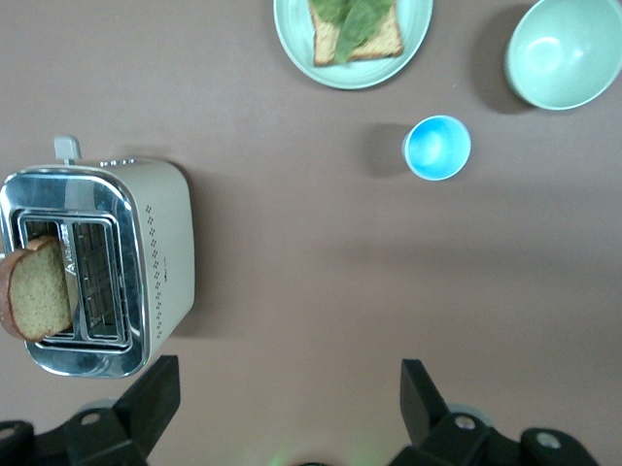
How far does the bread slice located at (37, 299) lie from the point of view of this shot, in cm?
Maybe 39.1 cm.

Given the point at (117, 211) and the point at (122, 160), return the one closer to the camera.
The point at (117, 211) sits closer.

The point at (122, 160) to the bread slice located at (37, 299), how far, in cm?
It comes to 20.7 cm.

